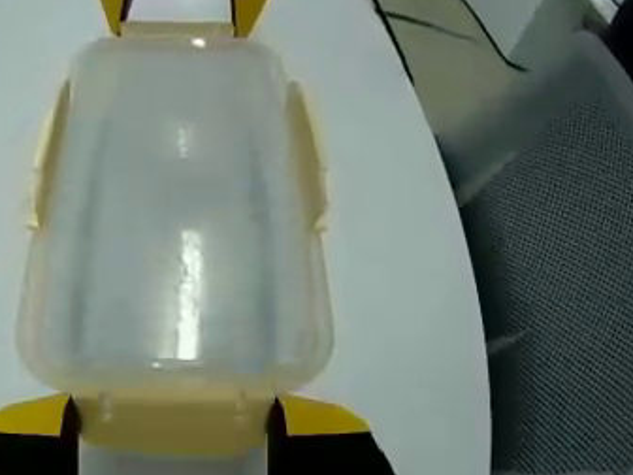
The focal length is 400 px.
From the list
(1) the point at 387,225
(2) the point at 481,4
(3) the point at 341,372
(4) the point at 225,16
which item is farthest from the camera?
(2) the point at 481,4

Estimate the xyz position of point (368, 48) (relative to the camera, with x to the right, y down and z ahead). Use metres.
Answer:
(0.061, -0.183, 0.366)

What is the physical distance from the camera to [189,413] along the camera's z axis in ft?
0.348

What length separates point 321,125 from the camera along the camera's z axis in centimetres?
29.4

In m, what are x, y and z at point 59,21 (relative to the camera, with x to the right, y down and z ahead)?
(-0.222, -0.201, 0.270)

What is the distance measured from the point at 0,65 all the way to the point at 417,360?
0.388 meters

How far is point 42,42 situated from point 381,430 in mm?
392

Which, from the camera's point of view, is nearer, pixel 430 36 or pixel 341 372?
pixel 341 372

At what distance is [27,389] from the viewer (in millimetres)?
156

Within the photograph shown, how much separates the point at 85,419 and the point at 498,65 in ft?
8.653

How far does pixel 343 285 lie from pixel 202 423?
0.146 metres

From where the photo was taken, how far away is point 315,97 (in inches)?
12.13

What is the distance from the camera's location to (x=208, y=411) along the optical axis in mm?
108

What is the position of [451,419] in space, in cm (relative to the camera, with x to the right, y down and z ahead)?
(9.4, 11.3, 22.8)

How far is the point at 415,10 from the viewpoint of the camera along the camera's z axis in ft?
6.959

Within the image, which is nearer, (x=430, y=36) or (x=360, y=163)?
(x=360, y=163)

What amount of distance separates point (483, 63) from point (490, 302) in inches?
88.74

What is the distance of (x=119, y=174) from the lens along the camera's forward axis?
0.561ft

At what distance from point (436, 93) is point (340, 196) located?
1739 mm

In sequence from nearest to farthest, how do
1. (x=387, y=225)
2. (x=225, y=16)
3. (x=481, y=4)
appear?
(x=387, y=225) → (x=225, y=16) → (x=481, y=4)

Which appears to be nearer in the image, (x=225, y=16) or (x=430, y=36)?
(x=225, y=16)

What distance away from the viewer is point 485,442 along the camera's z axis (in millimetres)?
228

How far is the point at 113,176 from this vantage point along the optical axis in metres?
0.170
